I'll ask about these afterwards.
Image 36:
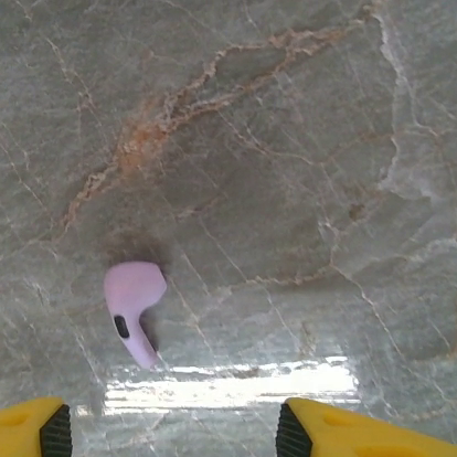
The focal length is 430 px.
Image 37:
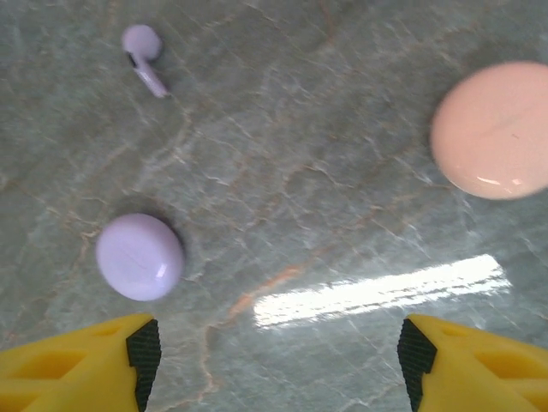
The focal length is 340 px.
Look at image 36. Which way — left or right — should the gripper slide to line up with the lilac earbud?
left
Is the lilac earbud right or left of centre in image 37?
left
